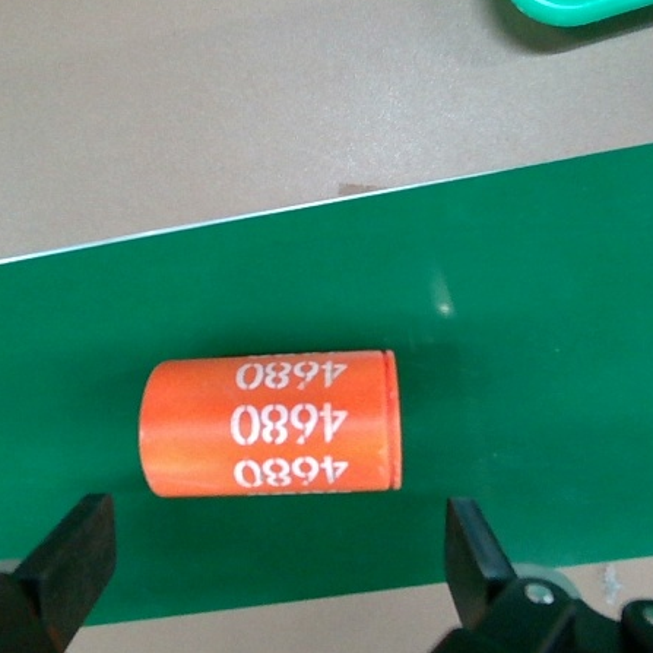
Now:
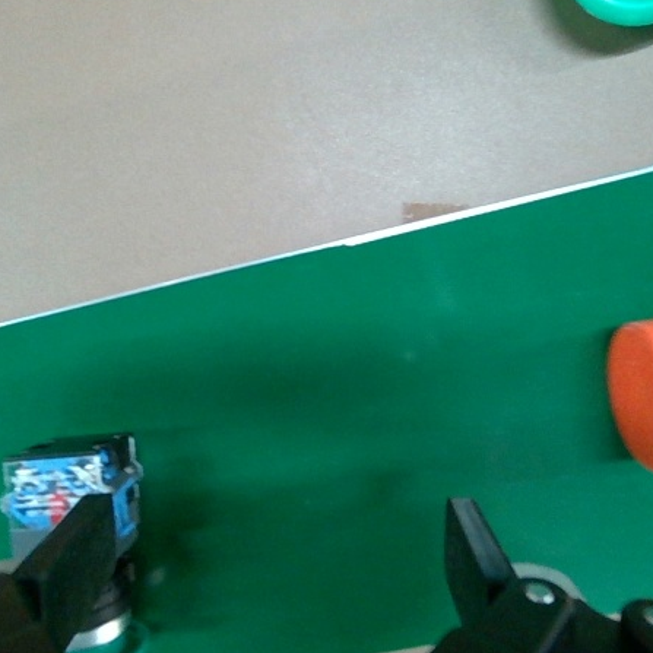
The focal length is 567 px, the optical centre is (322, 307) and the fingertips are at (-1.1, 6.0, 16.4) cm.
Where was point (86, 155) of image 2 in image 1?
[34, 116]
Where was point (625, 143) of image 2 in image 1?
[554, 140]
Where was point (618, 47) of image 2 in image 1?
[552, 46]
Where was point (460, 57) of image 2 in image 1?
[402, 45]
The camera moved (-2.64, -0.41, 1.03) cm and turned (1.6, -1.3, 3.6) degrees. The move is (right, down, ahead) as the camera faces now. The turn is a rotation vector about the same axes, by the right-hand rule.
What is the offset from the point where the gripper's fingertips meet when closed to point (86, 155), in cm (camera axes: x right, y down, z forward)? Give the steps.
In image 1: (34, 116)
Lens distortion: small
Without the rotation = (34, 116) rotated by (-1.6, 1.3, -3.6) degrees = (42, 153)
Disparity in x = 42 − 86 = -44 px
Pixels from centre = 42 − 322 = -280 px
Depth = (focal length × move right − pixels from centre × move ahead) / disparity = (567 × (-2.64) − (-280) × 1.03) / (-44) = (-1496.88 − (-288.4)) / (-44) = -1208.48 / (-44) = 27.5 cm
Right of the camera = (x − centre x) × depth / focal length = (86 − 322) × 27.5 / 567 = -11.4 cm
Down from the camera = (y − centre y) × depth / focal length = (155 − 307) × 27.5 / 567 = -7.4 cm
From the fingertips = (right, down, depth) − fingertips = (-11.4, -7.4, 27.5) − (-1.1, 6.0, 16.4) = (-10.3, -13.4, 11.1) cm
Would closing now pinch that exact spot? no
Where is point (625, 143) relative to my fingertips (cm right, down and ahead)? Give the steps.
In image 1: (554, 140)
Lens distortion: small
Without the rotation = (554, 140) rotated by (-1.6, 1.3, -3.6) degrees = (557, 141)
Disparity in x = 557 − 625 = -68 px
Pixels from centre = 557 − 322 = 235 px
Depth = (focal length × move right − pixels from centre × move ahead) / disparity = (567 × (-2.64) − 235 × 1.03) / (-68) = (-1496.88 − 242.05) / (-68) = -1738.93 / (-68) = 25.6 cm
Right of the camera ≈ 13.9 cm
Down from the camera ≈ -7.5 cm
From the fingertips = (right, down, depth) − fingertips = (13.9, -7.5, 25.6) − (-1.1, 6.0, 16.4) = (15.0, -13.5, 9.2) cm
Would closing now pinch that exact spot? no
